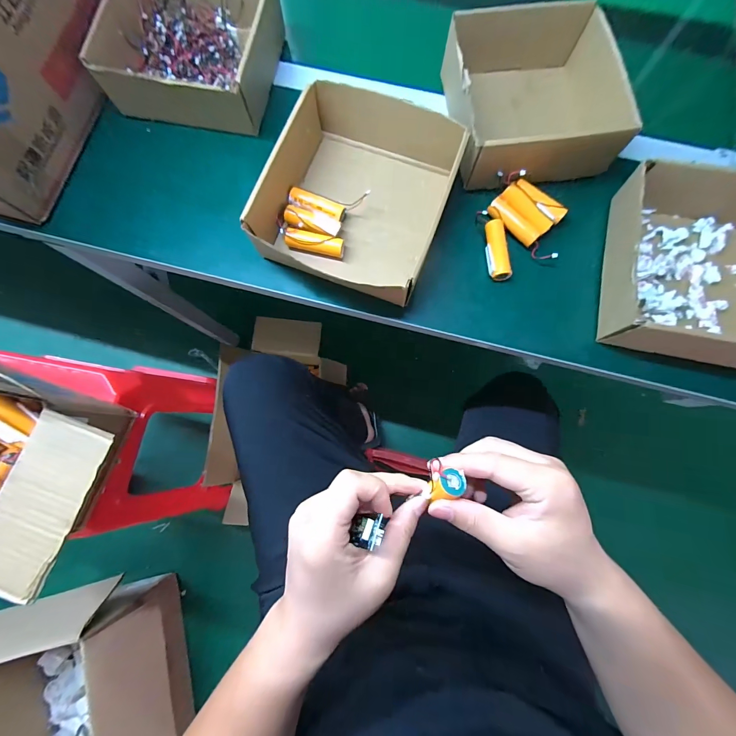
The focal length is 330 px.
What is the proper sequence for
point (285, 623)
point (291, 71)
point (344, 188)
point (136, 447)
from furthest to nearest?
point (136, 447) > point (291, 71) > point (344, 188) > point (285, 623)

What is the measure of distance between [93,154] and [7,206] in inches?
4.92

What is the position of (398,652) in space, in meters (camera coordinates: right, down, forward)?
(0.029, 0.270, 0.315)

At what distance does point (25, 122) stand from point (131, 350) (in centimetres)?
101.8

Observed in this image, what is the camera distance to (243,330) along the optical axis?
114.6 centimetres

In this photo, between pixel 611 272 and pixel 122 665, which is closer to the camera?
pixel 611 272

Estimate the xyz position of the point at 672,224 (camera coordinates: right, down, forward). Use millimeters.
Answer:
(391, -184, 427)

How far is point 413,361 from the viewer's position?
1142mm

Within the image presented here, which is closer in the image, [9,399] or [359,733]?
[359,733]

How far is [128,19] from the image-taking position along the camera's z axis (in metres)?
0.45

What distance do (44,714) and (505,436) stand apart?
1.50m

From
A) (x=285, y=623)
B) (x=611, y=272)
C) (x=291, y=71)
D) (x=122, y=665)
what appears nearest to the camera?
(x=285, y=623)

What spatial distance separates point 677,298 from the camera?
38.9 cm

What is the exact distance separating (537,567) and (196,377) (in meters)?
1.12

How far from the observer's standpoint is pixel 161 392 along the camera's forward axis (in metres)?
0.72

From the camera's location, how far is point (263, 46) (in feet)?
1.40

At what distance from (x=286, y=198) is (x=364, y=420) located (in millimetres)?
669

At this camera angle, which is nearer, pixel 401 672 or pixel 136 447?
pixel 401 672

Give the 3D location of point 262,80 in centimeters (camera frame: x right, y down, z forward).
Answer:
(-14.2, -38.5, 44.4)

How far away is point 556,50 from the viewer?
46.7cm

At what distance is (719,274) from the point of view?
40.2cm

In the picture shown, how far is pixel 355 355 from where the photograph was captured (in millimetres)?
1131

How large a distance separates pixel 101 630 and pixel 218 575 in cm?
49.5
